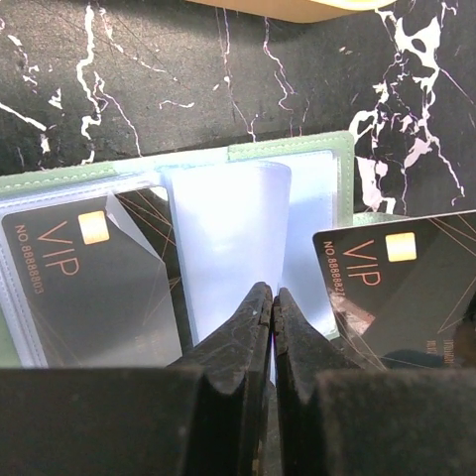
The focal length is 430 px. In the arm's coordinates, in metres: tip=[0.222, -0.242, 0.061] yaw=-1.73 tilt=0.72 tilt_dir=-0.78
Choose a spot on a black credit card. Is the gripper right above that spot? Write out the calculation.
Black credit card: at (91, 247)
Going straight down, the gripper lands at: (235, 263)
Offset right in the image ≈ -0.054 m
Offset up in the image ≈ 0.015 m
Image right, in the arm's axes = (cos(yaw), sin(yaw)) = (cos(-1.73), sin(-1.73)) = (-0.159, -0.987)
Image up, in the arm's axes = (-sin(yaw), cos(yaw)) = (0.987, -0.159)
Move = offset right · image right + offset up · image up = -0.054 · (-0.159, -0.987) + 0.015 · (0.987, -0.159) = (0.023, 0.051) m
Goal = tip + move = (0.222, -0.242) + (0.023, 0.051) = (0.245, -0.191) m
Distance to move = √(0.023² + 0.051²) = 0.056 m
Lined up (within 0.02 m)? 0.056 ≥ 0.02, so no
